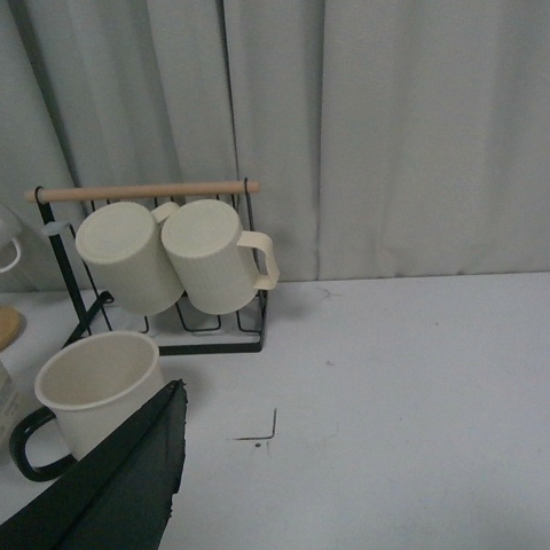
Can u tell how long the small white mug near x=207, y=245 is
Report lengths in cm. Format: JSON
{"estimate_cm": 11.9}
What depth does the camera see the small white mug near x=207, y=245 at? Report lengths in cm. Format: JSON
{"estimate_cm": 42.0}
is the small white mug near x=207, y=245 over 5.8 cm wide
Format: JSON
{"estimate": true}
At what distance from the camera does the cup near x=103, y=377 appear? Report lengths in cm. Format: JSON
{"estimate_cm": 41.7}
